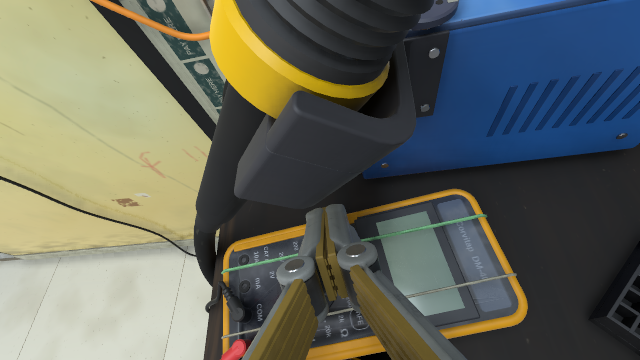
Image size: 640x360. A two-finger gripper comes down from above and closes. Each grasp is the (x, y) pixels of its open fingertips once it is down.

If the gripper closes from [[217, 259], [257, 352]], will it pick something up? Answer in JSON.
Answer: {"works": false, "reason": "blocked"}

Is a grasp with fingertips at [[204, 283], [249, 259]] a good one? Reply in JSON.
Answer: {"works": false, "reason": "slips"}

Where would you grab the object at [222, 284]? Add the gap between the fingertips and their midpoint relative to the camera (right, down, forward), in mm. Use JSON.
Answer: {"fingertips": [[218, 321], [252, 283]], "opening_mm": 32, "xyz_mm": [-56, 82, 192]}

